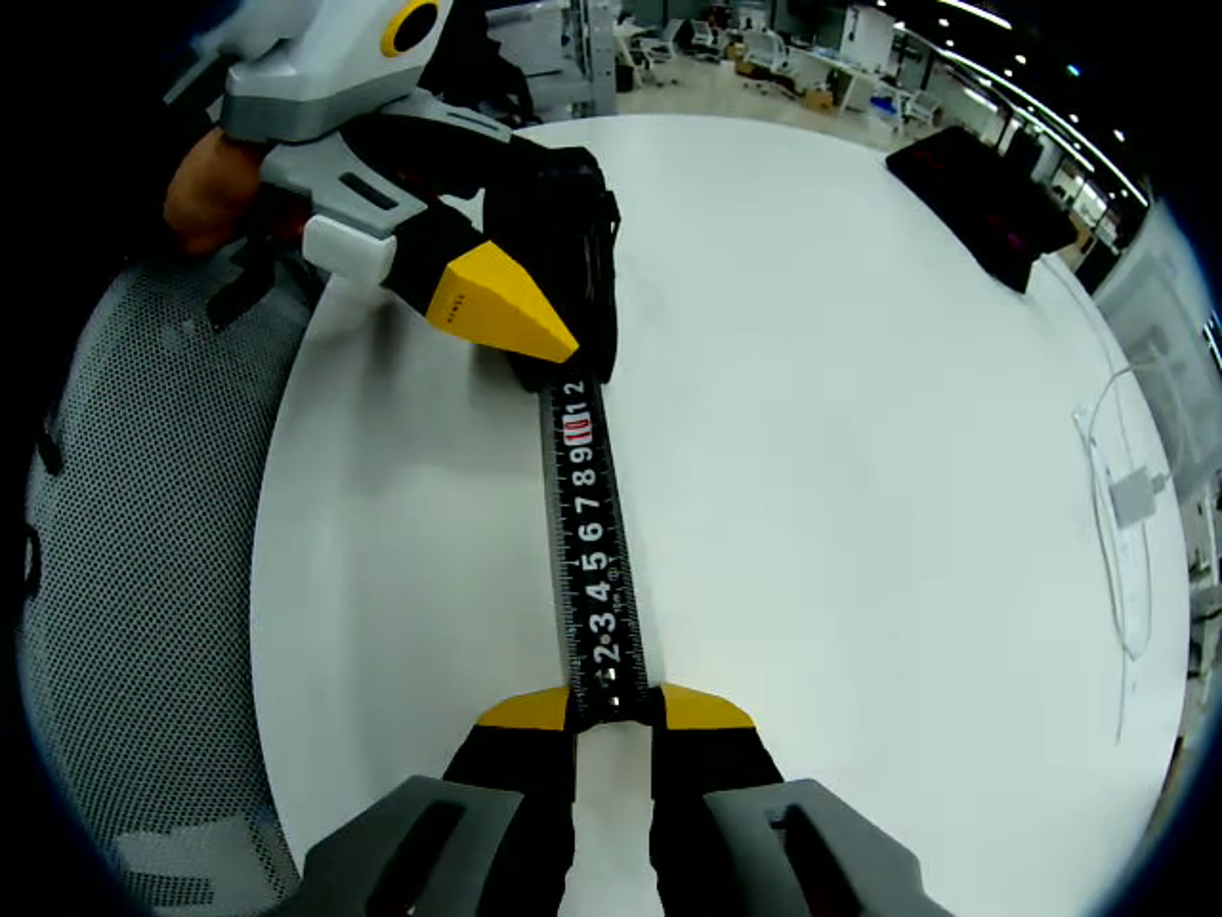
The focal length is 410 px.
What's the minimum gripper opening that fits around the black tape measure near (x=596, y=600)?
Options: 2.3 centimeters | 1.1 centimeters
2.3 centimeters
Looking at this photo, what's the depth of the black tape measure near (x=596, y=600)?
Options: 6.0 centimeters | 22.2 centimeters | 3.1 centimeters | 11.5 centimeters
11.5 centimeters
